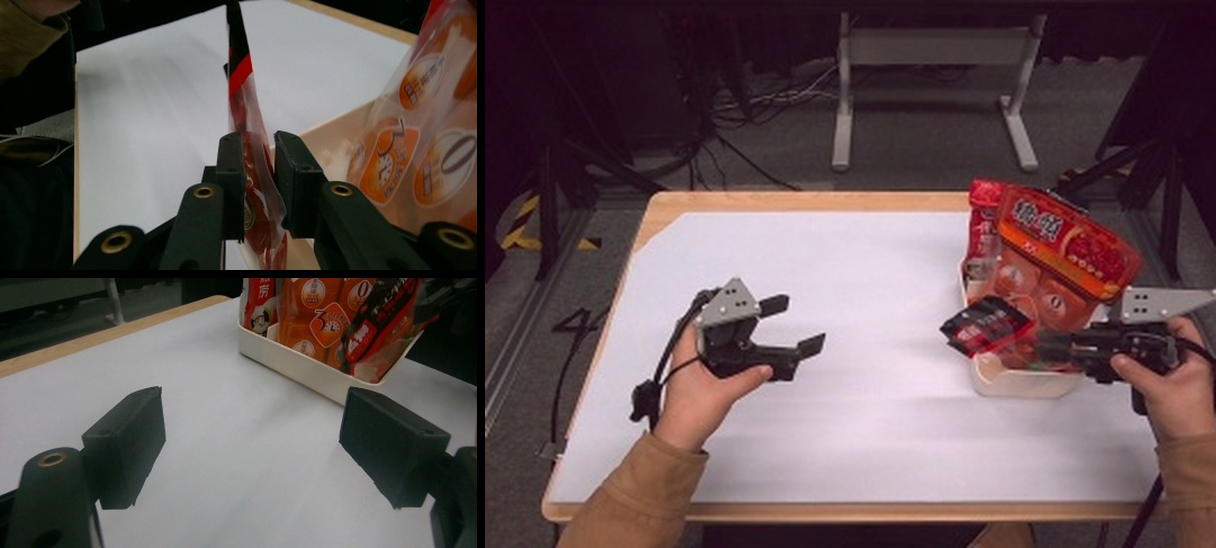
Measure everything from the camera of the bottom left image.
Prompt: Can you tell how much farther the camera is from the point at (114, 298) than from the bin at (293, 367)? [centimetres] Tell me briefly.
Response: The point at (114, 298) sits deeper in the scene than the bin at (293, 367), by 127.0 cm.

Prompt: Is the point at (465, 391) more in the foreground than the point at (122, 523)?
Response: No

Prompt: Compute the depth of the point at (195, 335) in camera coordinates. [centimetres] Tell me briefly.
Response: The range from the camera to the point at (195, 335) is 43.7 cm.

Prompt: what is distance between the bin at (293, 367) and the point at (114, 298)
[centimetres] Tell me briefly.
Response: The real-world distance between the bin at (293, 367) and the point at (114, 298) is approximately 170.9 cm.

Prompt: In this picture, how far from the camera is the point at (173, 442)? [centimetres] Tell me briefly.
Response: The camera is separated from the point at (173, 442) by 26.5 cm.

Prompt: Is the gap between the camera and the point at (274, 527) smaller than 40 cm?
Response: Yes

